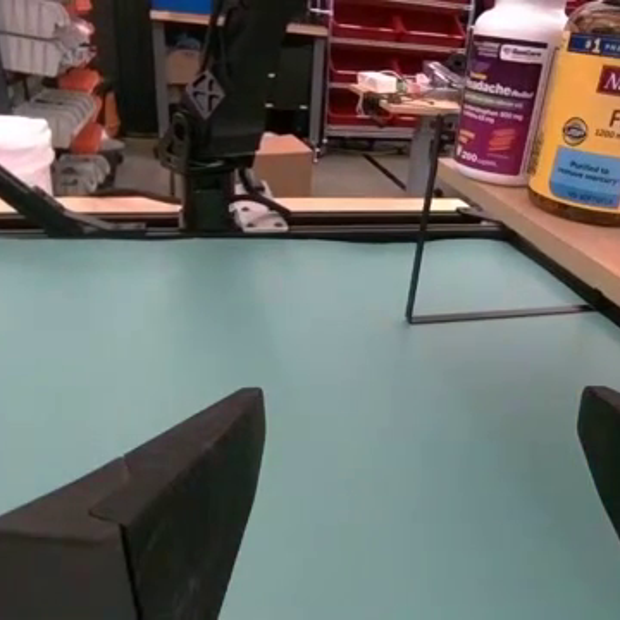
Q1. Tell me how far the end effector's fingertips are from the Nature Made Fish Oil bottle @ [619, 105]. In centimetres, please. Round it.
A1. 24cm

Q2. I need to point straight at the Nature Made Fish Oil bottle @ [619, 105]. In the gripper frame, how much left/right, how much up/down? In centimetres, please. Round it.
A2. right by 12cm and up by 6cm

